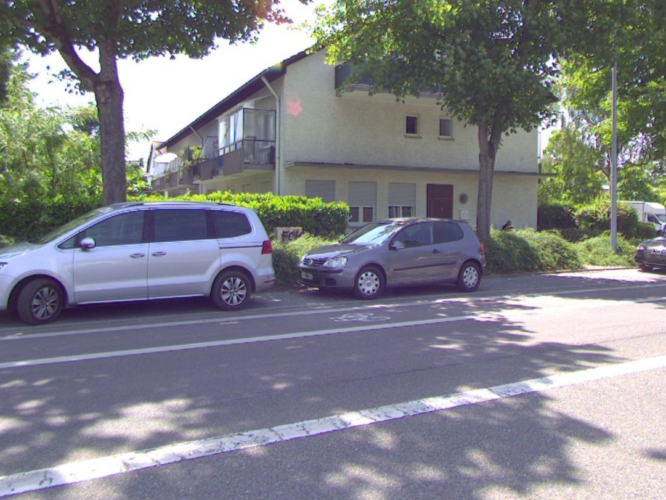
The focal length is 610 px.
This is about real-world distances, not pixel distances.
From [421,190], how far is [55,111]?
14629 mm

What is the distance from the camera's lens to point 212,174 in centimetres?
3014

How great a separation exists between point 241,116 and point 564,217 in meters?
15.3

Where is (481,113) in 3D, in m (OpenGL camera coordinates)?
(4.01, 3.57, -16.40)

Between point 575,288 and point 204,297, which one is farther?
point 575,288

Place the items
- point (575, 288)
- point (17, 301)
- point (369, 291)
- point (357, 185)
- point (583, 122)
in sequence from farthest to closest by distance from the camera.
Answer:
point (583, 122)
point (357, 185)
point (575, 288)
point (369, 291)
point (17, 301)

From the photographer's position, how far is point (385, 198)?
24561mm

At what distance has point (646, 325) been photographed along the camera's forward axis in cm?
813

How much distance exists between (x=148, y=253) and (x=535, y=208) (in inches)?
880

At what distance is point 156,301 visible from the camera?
33.5 ft

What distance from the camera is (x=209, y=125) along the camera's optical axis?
110 feet

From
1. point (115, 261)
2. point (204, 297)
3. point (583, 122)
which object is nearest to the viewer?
point (115, 261)

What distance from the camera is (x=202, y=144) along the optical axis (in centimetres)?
3112

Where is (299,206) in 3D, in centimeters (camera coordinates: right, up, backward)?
(-102, 124, -1799)

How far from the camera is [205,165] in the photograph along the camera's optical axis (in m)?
28.3

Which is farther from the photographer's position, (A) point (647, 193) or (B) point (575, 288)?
(A) point (647, 193)

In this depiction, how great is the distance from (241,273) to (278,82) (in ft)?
46.7

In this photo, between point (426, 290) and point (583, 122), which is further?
point (583, 122)

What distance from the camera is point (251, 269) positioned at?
10.1 metres

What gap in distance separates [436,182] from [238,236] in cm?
1673

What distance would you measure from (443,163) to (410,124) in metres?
4.70

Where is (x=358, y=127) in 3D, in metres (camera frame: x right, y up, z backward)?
(0.98, 4.64, -23.80)

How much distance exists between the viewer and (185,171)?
110ft
